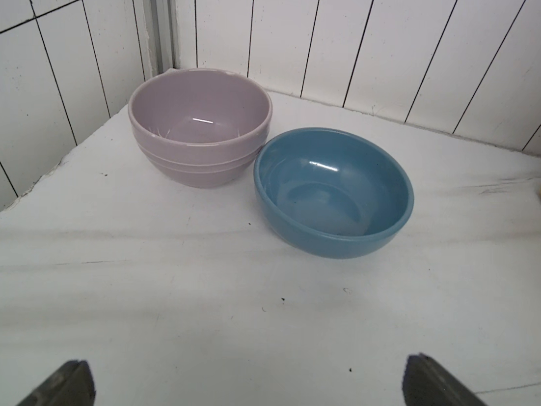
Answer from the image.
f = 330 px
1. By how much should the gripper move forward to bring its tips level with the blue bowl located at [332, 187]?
179 millimetres
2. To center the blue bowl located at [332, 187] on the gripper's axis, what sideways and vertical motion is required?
right 79 millimetres; down 37 millimetres
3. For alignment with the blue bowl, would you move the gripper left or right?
right
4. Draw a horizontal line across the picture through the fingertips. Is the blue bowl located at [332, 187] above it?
yes
